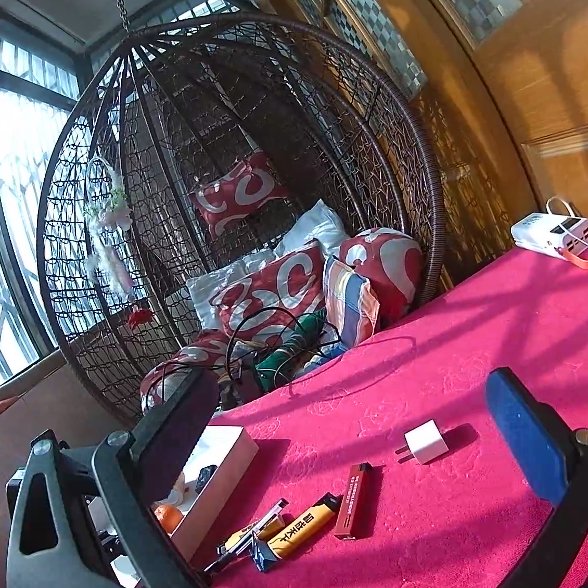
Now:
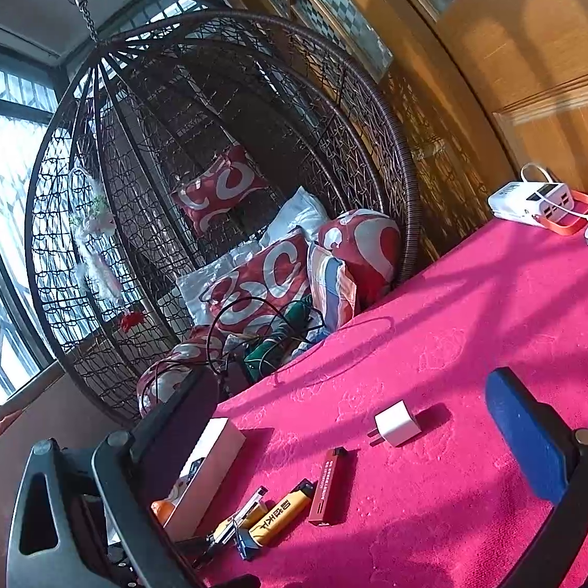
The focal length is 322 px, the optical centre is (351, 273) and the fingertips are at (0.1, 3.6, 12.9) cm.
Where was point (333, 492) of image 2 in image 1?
[359, 507]
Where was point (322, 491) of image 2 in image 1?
[348, 506]
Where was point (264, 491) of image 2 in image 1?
[285, 503]
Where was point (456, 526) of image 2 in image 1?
[486, 540]
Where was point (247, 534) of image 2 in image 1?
[266, 546]
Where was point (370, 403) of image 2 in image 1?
[395, 420]
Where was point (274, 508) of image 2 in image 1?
[295, 520]
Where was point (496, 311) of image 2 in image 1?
[519, 338]
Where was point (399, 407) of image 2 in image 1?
[429, 426]
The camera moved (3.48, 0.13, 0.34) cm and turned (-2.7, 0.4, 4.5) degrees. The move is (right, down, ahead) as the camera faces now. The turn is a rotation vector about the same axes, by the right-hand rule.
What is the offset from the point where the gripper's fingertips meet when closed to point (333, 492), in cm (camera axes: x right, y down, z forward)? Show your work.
Same point in image 1: (359, 507)
Lens distortion: too large to triangulate
Estimated depth ≈ 21.8 cm
Right of the camera ≈ -1.5 cm
Down from the camera ≈ 17.9 cm
From the fingertips = (right, down, depth) − fingertips = (-1.5, 17.9, 21.8) − (0.1, 3.6, 12.9) = (-1.6, 14.3, 8.9) cm
Between the fingers? no
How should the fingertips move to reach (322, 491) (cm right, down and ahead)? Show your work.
Same point in image 1: (348, 506)
Lens distortion: too large to triangulate
Estimated depth ≈ 21.9 cm
Right of the camera ≈ -2.4 cm
Down from the camera ≈ 18.0 cm
From the fingertips = (right, down, depth) − fingertips = (-2.4, 18.0, 21.9) − (0.1, 3.6, 12.9) = (-2.5, 14.4, 9.0) cm
Between the fingers? no
